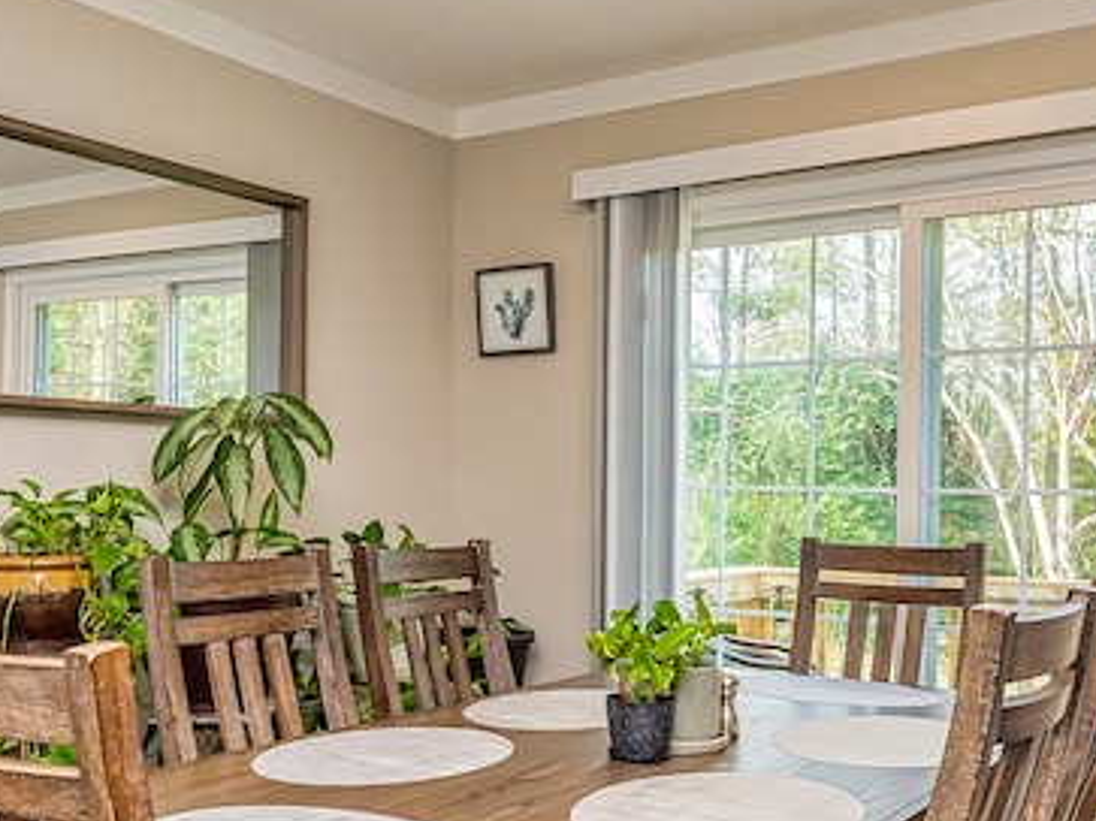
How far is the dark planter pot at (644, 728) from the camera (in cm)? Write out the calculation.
Edge pixels: (639, 697), (639, 764)
Physical span ≈ 10.5 cm
Span in the image = 764 - 697 = 67 px
Focal length ≈ 1270 px
Depth = focal length × physical span / span in the image = 1270 × 10.5 / 67 = 199.0 cm
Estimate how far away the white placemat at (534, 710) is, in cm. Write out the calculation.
Edge pixels: (463, 710), (605, 709)
Physical span ≈ 26.8 cm
Span in the image = √((605 - 463)² + (710 - 709)²) = 142 px
Depth = focal length × physical span / span in the image = 1270 × 26.8 / 142 = 239.7 cm
